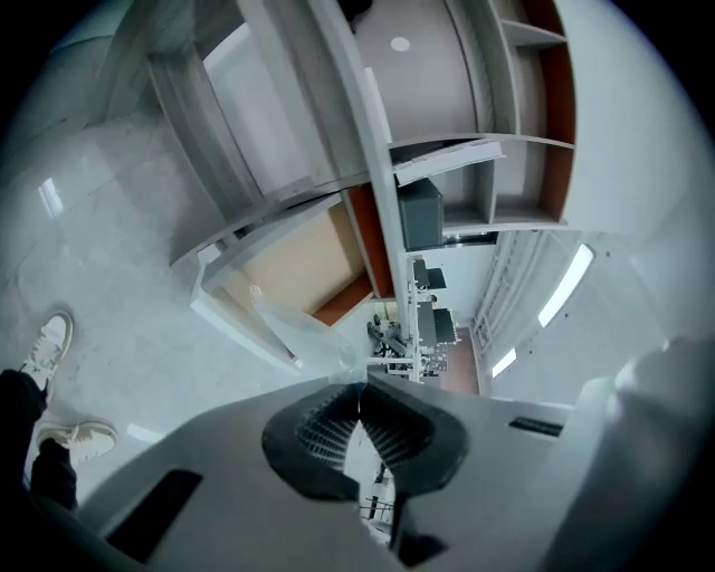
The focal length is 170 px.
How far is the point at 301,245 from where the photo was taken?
0.777ft

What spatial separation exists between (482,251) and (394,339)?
2853 millimetres

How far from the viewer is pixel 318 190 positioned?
18.0cm

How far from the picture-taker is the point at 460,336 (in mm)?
4626

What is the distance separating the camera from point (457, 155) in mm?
260

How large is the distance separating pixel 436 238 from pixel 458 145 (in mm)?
230

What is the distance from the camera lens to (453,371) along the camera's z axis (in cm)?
407.0

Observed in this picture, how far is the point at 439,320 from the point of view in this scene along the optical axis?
2447mm

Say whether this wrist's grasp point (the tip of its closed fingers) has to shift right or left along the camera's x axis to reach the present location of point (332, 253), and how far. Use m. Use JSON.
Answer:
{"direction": "left", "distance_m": 0.048}

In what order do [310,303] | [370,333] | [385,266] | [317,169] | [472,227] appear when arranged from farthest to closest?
[370,333]
[472,227]
[310,303]
[385,266]
[317,169]

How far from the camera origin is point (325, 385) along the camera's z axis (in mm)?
89

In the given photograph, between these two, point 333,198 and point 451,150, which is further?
point 451,150

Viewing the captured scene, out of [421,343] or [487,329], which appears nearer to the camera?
[421,343]

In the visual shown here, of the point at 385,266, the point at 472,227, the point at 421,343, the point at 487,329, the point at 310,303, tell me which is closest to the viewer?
the point at 385,266

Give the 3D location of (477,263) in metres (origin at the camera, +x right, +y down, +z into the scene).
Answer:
(2.897, -0.586, 3.528)

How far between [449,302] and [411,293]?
2.348 meters

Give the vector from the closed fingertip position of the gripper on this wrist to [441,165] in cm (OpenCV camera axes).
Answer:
(16.9, -30.6, 17.4)

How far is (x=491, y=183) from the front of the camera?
0.341m

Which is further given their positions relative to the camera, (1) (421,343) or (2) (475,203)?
(1) (421,343)

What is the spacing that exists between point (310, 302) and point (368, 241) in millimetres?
160

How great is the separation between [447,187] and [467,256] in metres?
3.809

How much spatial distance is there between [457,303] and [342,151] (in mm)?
5311

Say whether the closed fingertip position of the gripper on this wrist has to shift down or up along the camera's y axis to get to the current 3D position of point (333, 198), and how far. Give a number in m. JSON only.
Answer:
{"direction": "up", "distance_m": 0.158}

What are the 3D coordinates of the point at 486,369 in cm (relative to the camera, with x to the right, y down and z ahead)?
(350.5, 221.1, 363.9)

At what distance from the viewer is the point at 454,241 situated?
11.090ft

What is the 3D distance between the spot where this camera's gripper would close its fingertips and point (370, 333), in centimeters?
277.7

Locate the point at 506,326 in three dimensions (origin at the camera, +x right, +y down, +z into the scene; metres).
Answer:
(3.325, 0.873, 2.974)
